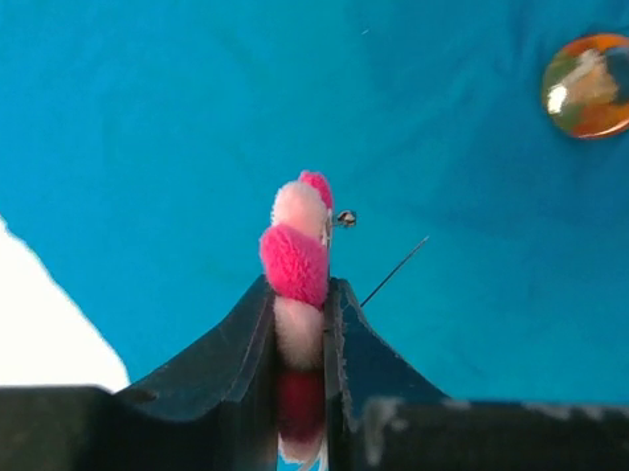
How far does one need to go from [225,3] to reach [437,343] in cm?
21.8

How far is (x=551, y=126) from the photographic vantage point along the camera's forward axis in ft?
0.83

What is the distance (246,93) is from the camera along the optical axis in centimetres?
32.0

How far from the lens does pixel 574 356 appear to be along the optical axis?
0.28m

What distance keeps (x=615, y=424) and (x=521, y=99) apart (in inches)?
9.70

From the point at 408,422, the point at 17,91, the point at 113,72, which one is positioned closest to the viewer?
the point at 408,422

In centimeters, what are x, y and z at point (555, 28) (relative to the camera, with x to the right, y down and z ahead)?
(10.3, -8.9, 24.0)

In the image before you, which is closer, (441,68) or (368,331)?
(368,331)

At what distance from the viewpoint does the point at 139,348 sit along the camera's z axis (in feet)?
1.38

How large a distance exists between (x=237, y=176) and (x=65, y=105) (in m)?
0.14

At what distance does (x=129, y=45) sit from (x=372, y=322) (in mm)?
221

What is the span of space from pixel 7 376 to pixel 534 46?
1.654 feet

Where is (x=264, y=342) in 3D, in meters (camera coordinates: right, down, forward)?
(-0.009, 0.019, 0.101)

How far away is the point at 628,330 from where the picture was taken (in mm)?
263

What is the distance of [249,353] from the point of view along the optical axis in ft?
0.31

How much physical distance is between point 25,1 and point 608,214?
14.67 inches

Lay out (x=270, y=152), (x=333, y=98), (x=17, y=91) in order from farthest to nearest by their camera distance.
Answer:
1. (x=17, y=91)
2. (x=270, y=152)
3. (x=333, y=98)

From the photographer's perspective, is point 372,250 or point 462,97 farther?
point 372,250

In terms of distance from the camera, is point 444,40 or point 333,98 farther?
point 333,98

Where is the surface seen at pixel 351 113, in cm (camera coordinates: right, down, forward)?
(1.9, -6.3, 29.5)

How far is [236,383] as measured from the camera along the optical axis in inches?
3.18

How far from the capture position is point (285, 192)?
0.429 feet

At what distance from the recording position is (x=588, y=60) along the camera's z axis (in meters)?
0.24
